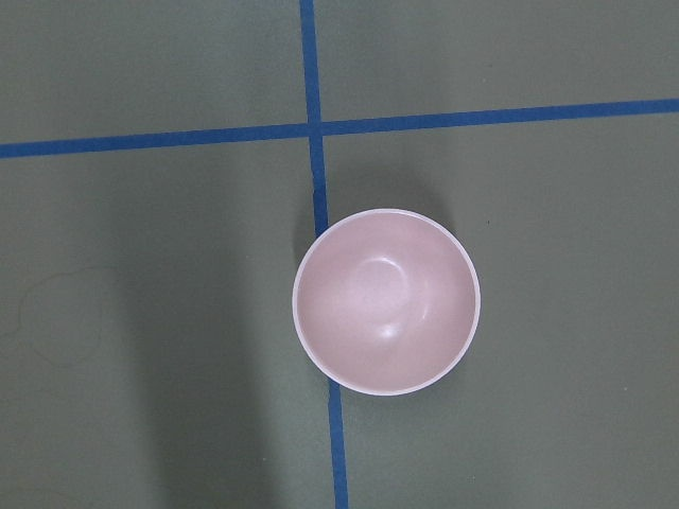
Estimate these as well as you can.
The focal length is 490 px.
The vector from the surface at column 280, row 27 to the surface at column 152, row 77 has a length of 10.2 cm.
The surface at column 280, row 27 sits 36.1 cm from the camera.
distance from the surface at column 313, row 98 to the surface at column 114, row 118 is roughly 14.8 cm
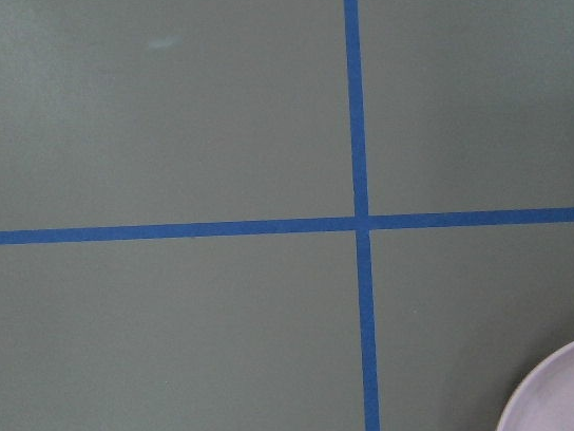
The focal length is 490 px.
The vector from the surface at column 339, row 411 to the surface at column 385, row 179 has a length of 16.8 cm.
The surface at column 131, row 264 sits 35.6 cm from the camera.
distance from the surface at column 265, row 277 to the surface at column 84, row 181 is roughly 15.3 cm
